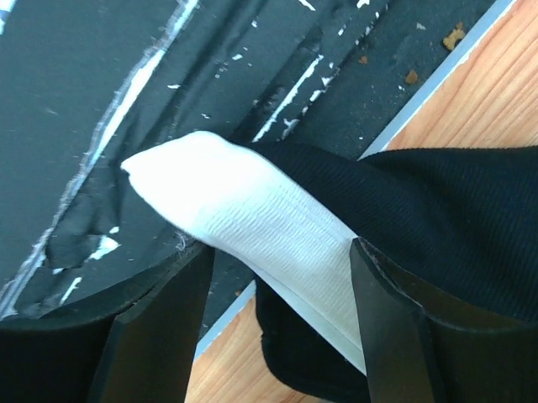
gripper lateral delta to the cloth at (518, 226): right by 92 mm
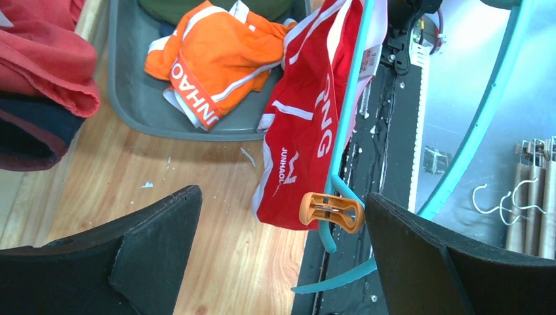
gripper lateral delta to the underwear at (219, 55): left by 82 mm
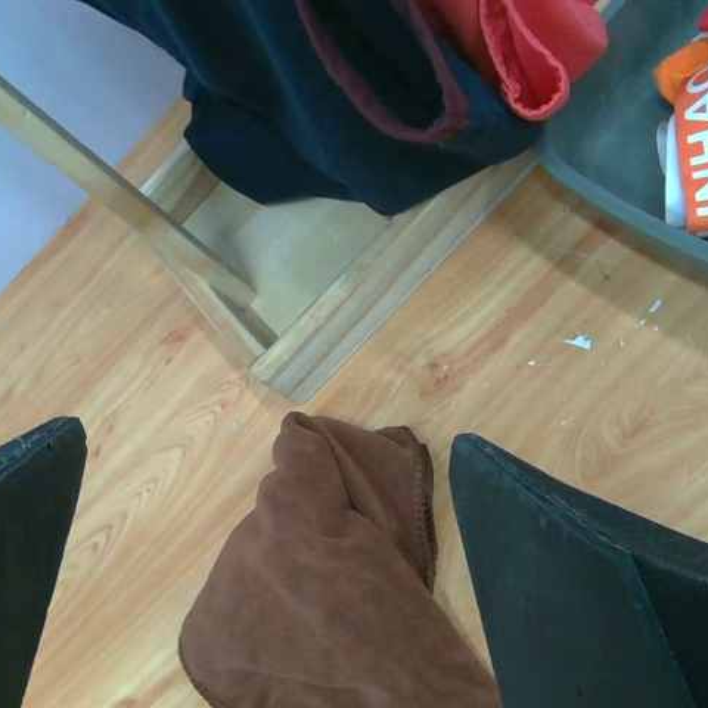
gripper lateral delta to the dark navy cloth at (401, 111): right by 49 mm
